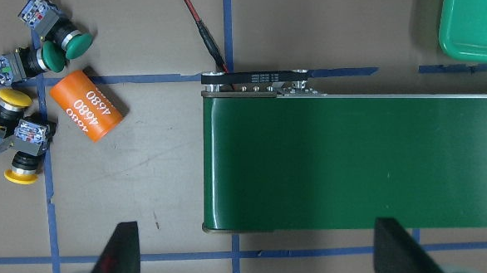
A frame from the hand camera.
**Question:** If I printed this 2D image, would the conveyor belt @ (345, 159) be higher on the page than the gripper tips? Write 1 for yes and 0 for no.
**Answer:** 1

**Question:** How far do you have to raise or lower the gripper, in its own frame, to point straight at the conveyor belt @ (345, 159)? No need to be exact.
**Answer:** down 5 centimetres

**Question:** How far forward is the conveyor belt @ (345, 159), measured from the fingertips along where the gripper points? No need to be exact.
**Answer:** 26 centimetres

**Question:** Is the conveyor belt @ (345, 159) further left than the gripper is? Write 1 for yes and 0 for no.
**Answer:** 0

